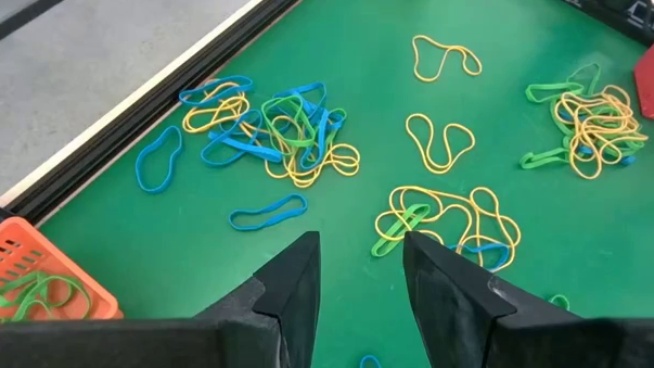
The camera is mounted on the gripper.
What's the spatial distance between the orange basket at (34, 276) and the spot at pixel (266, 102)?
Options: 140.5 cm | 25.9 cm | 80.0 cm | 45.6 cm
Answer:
25.9 cm
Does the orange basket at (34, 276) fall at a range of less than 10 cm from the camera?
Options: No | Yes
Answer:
No
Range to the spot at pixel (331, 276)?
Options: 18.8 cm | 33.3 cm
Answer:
33.3 cm
